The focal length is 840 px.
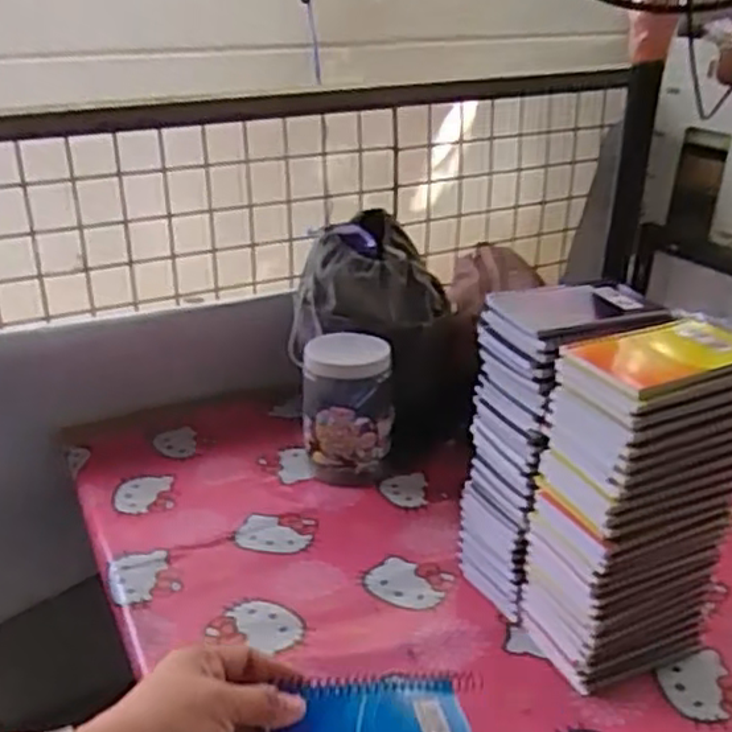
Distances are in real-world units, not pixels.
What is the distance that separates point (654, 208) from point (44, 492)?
994 millimetres

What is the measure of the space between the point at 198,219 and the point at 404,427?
0.371m

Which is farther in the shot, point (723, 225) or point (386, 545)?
point (723, 225)

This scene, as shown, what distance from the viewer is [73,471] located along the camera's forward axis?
3.259 feet

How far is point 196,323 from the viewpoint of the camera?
3.613 feet

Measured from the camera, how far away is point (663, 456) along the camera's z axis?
0.598m

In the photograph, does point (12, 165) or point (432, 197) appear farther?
point (432, 197)

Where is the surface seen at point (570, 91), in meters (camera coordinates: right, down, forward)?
(0.307, -0.412, 1.293)

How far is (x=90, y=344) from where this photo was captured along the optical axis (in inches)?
40.50

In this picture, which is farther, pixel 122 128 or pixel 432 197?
pixel 432 197

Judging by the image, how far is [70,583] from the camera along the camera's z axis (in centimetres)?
107.7

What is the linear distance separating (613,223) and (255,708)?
40.88 inches

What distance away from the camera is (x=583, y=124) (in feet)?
4.320

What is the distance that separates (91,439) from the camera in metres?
1.049

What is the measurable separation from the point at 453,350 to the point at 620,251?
18.85 inches

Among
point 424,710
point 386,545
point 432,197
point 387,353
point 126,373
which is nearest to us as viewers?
point 424,710

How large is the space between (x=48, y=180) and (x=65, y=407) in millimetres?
275

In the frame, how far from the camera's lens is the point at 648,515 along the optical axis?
619 millimetres

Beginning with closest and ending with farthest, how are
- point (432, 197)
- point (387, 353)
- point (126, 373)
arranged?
point (387, 353) → point (126, 373) → point (432, 197)

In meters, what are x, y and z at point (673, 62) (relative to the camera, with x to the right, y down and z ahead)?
(0.442, -0.436, 1.242)

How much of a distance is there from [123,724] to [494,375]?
1.402ft

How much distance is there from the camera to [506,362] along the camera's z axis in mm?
706

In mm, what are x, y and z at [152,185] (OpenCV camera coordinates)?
(-261, -219, 1029)
